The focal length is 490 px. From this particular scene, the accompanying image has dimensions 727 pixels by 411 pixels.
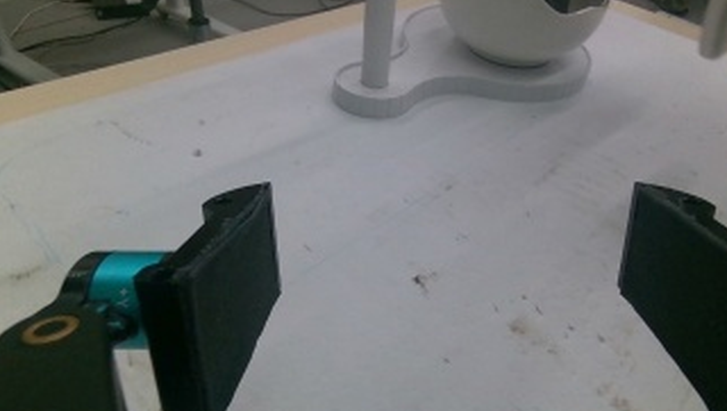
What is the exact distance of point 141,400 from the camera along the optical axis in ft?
0.605

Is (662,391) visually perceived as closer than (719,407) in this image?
No

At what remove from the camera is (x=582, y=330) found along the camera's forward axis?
8.61 inches

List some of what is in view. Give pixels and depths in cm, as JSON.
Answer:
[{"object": "rounded white bowl", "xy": [516, 14], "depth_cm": 34.2}]

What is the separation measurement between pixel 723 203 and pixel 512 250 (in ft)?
0.536

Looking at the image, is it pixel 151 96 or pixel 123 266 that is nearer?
pixel 123 266

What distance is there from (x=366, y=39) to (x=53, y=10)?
6.517ft

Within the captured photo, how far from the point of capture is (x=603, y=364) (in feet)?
0.676

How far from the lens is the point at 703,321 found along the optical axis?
0.251 ft

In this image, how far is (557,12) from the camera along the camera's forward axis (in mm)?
335

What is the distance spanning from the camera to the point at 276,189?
28.1 centimetres

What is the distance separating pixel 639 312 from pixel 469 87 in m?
0.304

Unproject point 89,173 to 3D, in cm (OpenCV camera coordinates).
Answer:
(-14.9, -1.7, 28.1)

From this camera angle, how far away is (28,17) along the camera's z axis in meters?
1.803

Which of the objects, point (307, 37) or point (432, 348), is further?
point (307, 37)

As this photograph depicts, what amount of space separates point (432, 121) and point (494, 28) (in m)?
0.087

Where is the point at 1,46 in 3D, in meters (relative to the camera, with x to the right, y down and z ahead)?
(-1.020, -0.451, 1.475)

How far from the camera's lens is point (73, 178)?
0.278m
